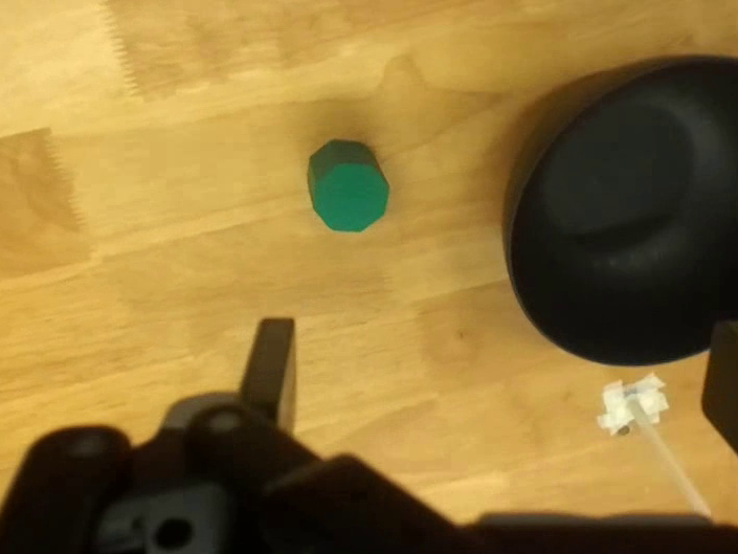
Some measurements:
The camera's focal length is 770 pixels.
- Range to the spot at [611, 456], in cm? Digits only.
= 55.2
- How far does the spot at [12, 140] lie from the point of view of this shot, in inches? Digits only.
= 15.1
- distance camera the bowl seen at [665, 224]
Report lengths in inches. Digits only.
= 17.9
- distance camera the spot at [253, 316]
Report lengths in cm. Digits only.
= 45.4
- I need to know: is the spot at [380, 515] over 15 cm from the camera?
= no
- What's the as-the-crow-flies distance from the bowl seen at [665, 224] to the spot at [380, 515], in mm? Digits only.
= 410
